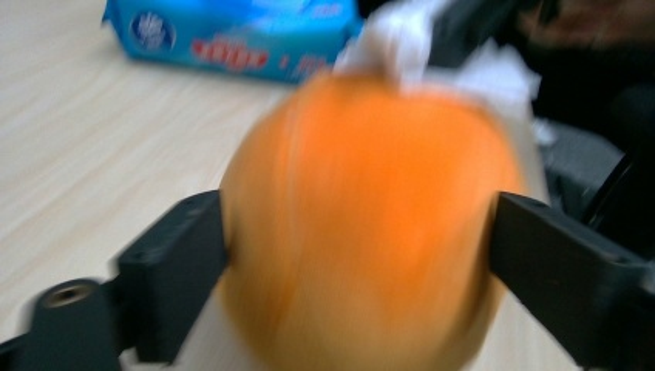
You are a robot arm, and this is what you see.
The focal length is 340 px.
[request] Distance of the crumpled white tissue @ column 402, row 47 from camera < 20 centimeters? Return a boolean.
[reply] true
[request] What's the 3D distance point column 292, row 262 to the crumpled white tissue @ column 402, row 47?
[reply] about 7.0 centimeters
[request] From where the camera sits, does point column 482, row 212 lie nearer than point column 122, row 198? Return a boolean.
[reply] true
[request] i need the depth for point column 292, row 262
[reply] about 8.0 centimeters
